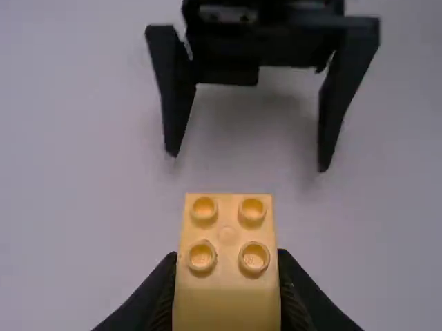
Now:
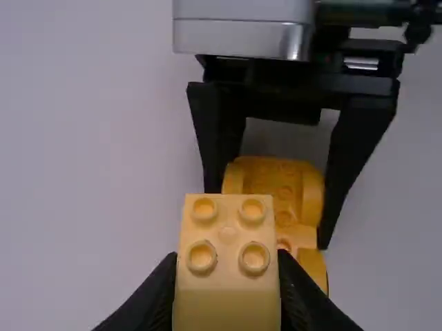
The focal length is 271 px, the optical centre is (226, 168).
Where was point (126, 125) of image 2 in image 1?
[151, 100]
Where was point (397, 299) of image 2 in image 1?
[376, 256]
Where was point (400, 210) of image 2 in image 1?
[386, 188]
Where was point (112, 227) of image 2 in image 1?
[133, 178]
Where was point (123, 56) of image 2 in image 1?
hidden
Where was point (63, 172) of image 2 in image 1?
[93, 132]
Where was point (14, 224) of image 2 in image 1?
[48, 168]
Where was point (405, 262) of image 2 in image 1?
[386, 228]
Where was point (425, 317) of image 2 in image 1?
[398, 271]
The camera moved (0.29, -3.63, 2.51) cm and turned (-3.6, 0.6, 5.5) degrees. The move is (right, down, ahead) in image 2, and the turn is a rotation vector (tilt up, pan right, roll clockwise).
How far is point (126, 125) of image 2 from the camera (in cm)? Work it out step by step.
Match in image 1: (151, 100)
Lens distortion: small
Corrected for the turn = (151, 100) rotated by (3.6, -0.6, -5.5) degrees = (139, 89)
Disparity in y = 89 - 125 = -36 px
Pixels from centre = 89 - 168 = -79 px
Depth = (focal length * move down - pixels from centre * move ahead) / disparity = (271 * (-3.63) - (-79) * 2.51) / (-36) = (-983.73 - (-198.29)) / (-36) = -785.44 / (-36) = 21.8 cm
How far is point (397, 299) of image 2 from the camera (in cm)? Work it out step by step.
Match in image 1: (376, 256)
Lens distortion: small
Corrected for the turn = (376, 256) rotated by (3.6, -0.6, -5.5) degrees = (377, 223)
Disparity in y = 223 - 299 = -76 px
Pixels from centre = 223 - 168 = 55 px
Depth = (focal length * move down - pixels from centre * move ahead) / disparity = (271 * (-3.63) - 55 * 2.51) / (-76) = (-983.73 - 138.05) / (-76) = -1121.78 / (-76) = 14.8 cm
